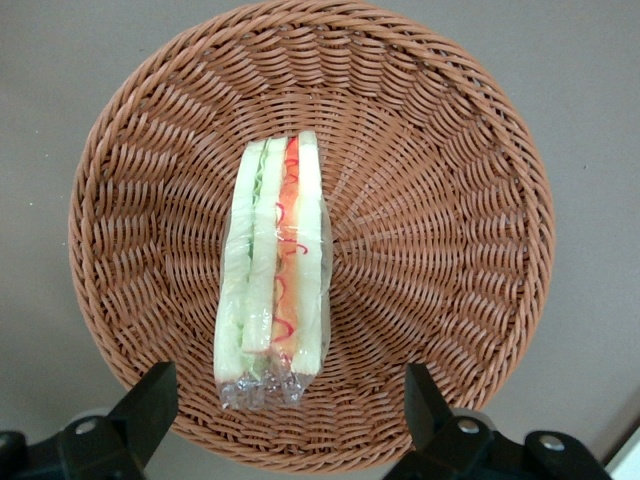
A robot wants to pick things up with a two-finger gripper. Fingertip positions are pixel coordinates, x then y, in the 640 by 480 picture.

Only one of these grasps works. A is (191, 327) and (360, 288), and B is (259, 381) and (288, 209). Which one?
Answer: A

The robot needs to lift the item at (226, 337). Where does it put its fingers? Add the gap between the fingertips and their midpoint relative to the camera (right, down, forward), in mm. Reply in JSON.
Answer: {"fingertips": [[186, 312], [362, 284]], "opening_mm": 89, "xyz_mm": [-24, 26, 191]}

